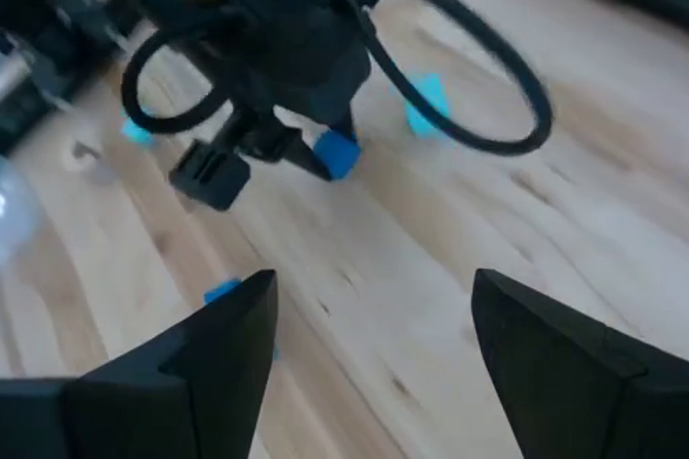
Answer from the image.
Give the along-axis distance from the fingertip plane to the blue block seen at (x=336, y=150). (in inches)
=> About 9.1 in.
